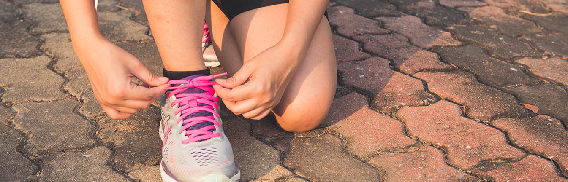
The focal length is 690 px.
### Where along the depth axis is the black ankle sock, counting from the camera?
A: 2156 millimetres
B: 464 millimetres
C: 1000 millimetres
C

### From the gray paving stone near (473,96), how far is the red paving brick near (457,134)?
A: 82 millimetres
B: 141 millimetres
B

### Along the viewing direction, how far away is the gray paving stone near (473,96)?
A: 1193 millimetres
B: 1705 millimetres
A

